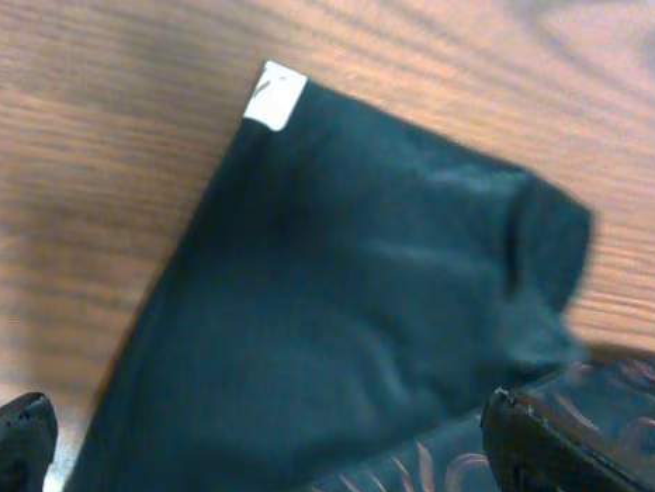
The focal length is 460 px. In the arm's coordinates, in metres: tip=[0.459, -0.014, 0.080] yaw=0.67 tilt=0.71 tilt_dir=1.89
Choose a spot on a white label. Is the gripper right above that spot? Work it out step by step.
White label: pixel (281, 83)
Where the gripper would land: (202, 384)
Error right in the picture ≈ 0.031 m
Error up in the picture ≈ 0.132 m
Picture right, in the arm's axes = (cos(yaw), sin(yaw)) = (cos(0.67), sin(0.67)) = (0.784, 0.621)
Picture up, in the arm's axes = (-sin(yaw), cos(yaw)) = (-0.621, 0.784)
Move = error right × picture right + error up × picture up = 0.031 × (0.784, 0.621) + 0.132 × (-0.621, 0.784) = (-0.058, 0.123) m
Goal = tip + move = (0.459, -0.014) + (-0.058, 0.123) = (0.401, 0.109) m
Distance to move = √((-0.058)² + 0.123²) = 0.136 m
Lined up (within 0.02 m)? 0.136 ≥ 0.02, so no
